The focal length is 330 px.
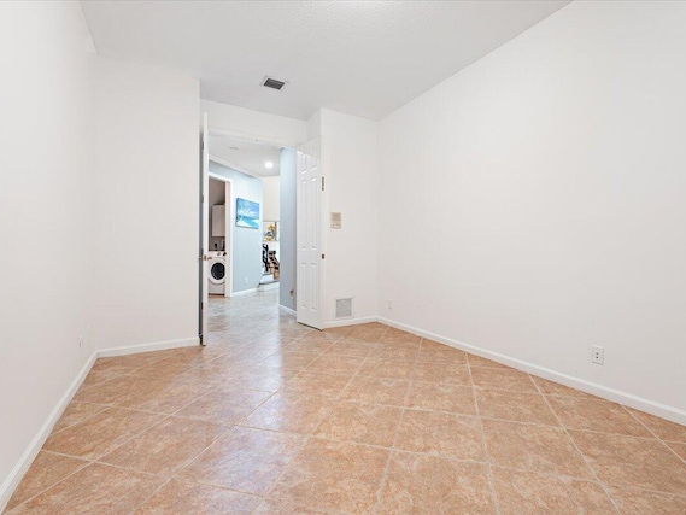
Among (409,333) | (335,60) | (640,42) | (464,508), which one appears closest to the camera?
(464,508)

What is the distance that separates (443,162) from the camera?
3.54 meters

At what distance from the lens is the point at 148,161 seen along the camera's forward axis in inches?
130

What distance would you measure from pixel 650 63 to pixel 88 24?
13.3 feet

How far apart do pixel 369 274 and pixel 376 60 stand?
102 inches

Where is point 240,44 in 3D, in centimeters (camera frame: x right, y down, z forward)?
(-89, -188, 292)

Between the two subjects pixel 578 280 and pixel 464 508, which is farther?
pixel 578 280

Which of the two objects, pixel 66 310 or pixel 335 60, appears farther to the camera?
pixel 335 60

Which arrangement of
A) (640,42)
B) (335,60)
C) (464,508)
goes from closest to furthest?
(464,508) → (640,42) → (335,60)

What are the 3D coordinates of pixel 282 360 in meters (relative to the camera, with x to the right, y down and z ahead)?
(-0.55, 0.95, 3.06)

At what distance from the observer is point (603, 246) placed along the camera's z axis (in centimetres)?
215

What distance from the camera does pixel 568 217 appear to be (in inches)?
93.0

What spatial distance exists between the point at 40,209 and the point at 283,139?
3.17 meters

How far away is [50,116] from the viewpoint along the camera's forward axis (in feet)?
6.19

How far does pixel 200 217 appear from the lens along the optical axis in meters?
3.68

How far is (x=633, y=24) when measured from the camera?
2.00 meters

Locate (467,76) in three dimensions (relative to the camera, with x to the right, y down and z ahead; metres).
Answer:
(1.24, -1.80, 3.21)

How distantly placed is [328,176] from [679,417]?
3.78 meters

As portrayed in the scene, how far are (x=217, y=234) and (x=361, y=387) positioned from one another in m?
6.29

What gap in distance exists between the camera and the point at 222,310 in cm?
561

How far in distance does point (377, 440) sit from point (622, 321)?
5.75ft

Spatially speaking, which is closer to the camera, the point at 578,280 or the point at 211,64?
the point at 578,280

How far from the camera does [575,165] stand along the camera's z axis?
7.58 feet
